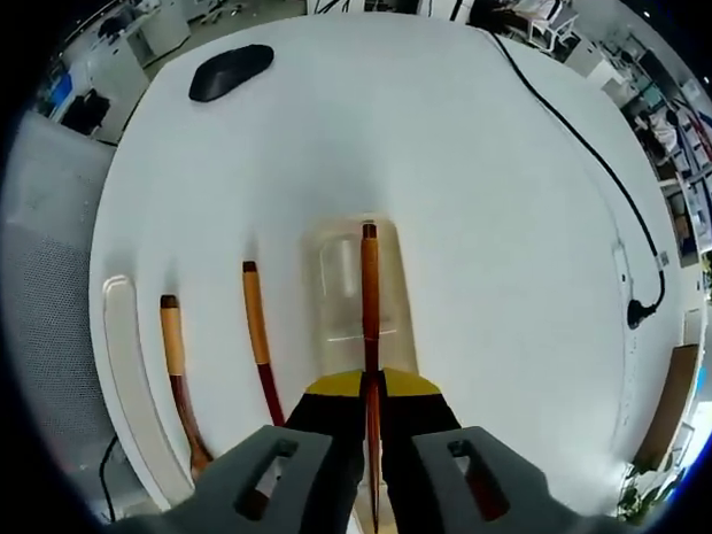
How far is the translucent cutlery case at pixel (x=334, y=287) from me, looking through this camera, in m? 0.142 m
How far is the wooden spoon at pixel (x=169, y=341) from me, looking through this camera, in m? 0.128 m
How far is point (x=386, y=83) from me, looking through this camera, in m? 0.183 m
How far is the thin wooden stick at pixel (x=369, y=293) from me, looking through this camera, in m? 0.116 m
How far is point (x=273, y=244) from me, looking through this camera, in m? 0.149 m
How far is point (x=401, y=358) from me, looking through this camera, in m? 0.136 m
